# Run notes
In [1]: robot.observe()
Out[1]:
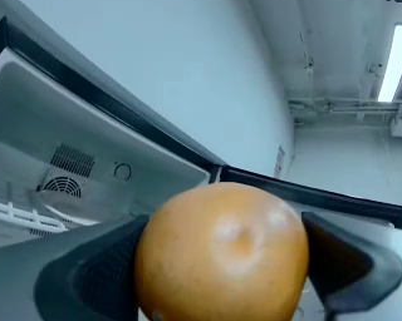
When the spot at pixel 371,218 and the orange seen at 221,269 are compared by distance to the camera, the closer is the orange seen at 221,269.
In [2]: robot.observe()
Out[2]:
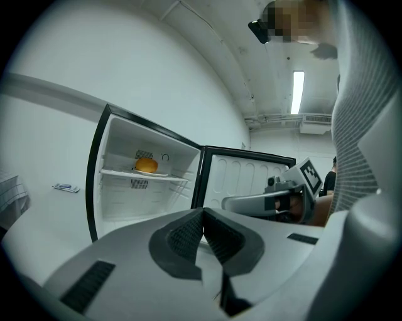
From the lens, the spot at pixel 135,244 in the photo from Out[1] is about 10.2 centimeters away.
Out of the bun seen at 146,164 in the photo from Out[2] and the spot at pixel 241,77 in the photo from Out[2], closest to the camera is the bun seen at 146,164 in the photo from Out[2].
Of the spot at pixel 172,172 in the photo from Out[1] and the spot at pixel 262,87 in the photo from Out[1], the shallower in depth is the spot at pixel 172,172 in the photo from Out[1].
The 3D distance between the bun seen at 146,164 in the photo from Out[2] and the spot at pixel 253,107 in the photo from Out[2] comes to 284.7 centimeters.
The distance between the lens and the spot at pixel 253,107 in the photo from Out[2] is 216.0 centimeters.
